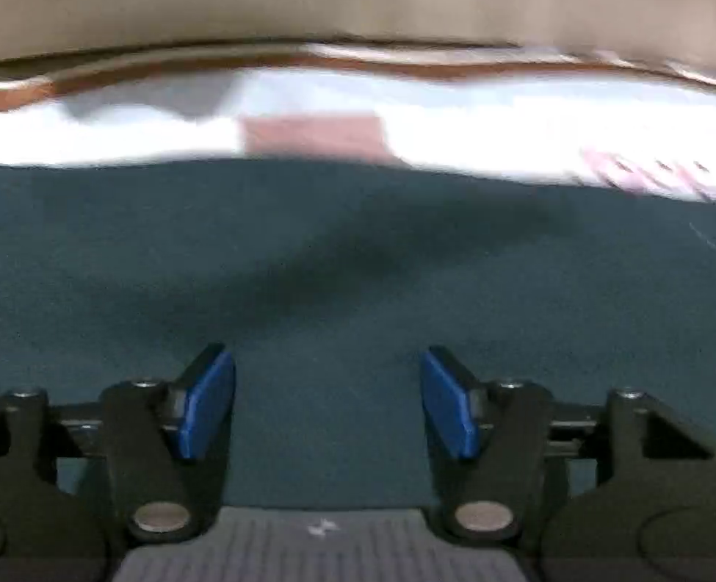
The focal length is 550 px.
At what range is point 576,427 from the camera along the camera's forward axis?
0.330ft

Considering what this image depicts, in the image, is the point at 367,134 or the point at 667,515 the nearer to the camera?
the point at 667,515

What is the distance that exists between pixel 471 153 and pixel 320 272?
0.11m

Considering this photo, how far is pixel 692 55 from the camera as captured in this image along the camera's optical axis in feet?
1.04

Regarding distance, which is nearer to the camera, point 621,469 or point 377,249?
point 621,469

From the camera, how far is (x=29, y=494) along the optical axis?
6.0 centimetres

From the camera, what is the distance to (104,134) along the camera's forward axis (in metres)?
0.24

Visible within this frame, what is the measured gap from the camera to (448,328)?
174 mm

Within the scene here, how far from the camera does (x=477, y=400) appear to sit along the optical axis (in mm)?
109

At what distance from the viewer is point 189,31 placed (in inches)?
11.30

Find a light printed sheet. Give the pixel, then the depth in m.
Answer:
(461, 129), 0.255 m

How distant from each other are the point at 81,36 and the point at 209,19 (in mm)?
82

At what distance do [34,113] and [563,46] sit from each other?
321mm

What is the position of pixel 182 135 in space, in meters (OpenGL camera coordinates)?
(-0.082, 0.072, -0.240)

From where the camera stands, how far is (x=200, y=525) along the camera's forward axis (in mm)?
63

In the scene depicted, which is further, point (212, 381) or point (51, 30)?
point (51, 30)

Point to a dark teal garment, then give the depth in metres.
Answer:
(314,276), 0.178 metres

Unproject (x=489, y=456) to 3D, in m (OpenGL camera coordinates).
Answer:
(0.020, -0.025, -0.080)

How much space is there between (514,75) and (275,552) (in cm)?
29.1
